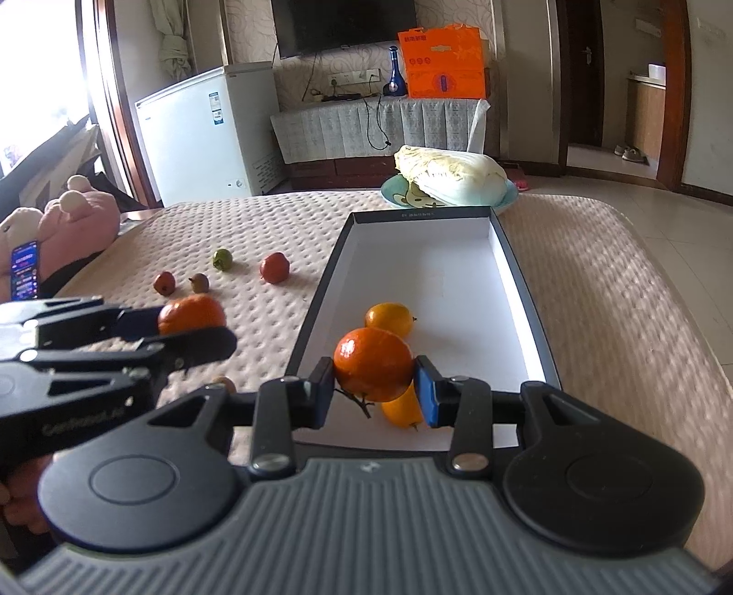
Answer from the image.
distance camera the spot at pixel (469, 345)
1) 0.515 m
2) 0.271 m
2
So which is further, the spot at pixel (522, 127) or the white floor located at (466, 305)?
1) the spot at pixel (522, 127)
2) the white floor located at (466, 305)
1
At what distance from the camera does the spot at pixel (161, 419) appear?
1) 0.014 m
2) 0.030 m
3) 0.066 m
4) 0.144 m
3
Which one is less deep in the scene, the spot at pixel (630, 233) or the spot at pixel (582, 62)?
1) the spot at pixel (582, 62)
2) the spot at pixel (630, 233)
2
What distance separates the spot at pixel (315, 44) from the camera?
1) 1.793 m
2) 1.103 m
3) 2.914 m
1
